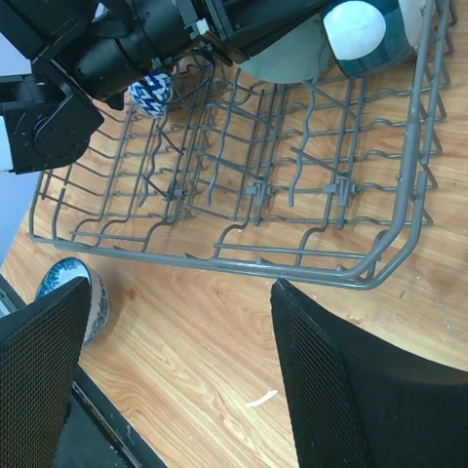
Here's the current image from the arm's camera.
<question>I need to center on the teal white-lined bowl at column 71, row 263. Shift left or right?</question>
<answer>left</answer>
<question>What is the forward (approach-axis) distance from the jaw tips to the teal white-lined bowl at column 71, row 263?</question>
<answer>0.223 m</answer>
